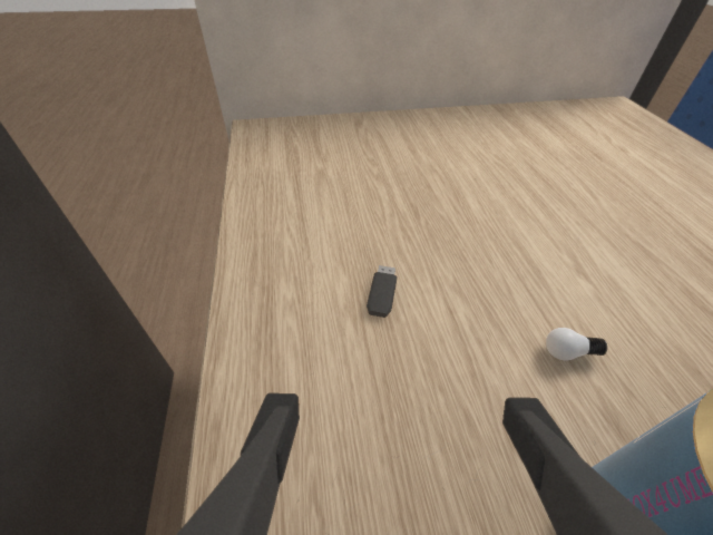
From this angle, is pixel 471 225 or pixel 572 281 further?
pixel 471 225

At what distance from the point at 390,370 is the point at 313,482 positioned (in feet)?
0.267

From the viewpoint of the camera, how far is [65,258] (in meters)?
0.571

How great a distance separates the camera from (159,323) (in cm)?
105.0

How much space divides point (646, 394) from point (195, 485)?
280mm

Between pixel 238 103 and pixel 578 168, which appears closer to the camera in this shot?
pixel 578 168

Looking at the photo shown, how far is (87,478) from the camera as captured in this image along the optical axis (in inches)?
22.17

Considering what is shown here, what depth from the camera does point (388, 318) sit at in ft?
0.916

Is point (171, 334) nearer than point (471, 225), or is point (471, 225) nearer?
point (471, 225)

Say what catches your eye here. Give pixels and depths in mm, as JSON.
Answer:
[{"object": "bulb", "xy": [573, 344], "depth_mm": 242}, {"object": "plug", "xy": [382, 292], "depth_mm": 286}]

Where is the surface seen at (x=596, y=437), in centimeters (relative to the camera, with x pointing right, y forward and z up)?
(14.3, 22.1, -10.1)

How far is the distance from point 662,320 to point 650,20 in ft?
1.540

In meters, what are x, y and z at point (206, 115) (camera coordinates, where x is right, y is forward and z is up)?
(-0.798, 1.977, 0.810)

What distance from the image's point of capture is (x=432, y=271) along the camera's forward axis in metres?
0.313

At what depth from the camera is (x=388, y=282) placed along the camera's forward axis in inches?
11.56

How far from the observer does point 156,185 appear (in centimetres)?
152.0

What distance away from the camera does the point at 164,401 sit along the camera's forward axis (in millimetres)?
868

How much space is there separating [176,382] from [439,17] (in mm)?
939
